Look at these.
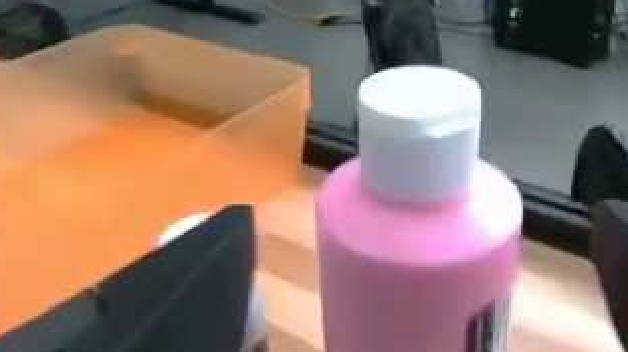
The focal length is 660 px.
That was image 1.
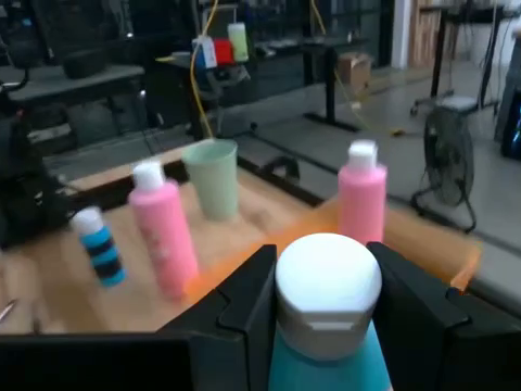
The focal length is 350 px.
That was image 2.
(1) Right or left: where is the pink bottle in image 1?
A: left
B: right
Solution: B
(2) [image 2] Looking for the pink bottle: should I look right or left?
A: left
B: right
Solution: B
